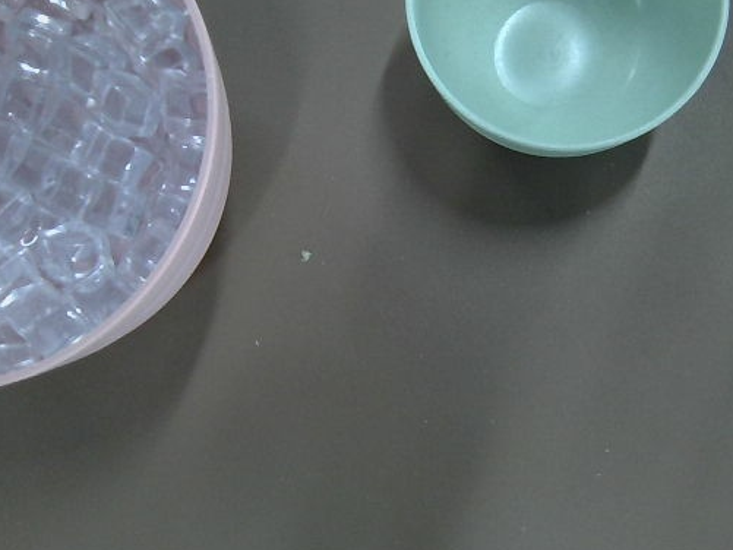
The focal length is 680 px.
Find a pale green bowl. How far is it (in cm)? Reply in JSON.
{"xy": [558, 63], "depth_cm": 33.0}
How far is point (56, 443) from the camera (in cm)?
33.0
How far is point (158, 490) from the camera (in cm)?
32.7
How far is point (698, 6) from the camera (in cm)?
29.2
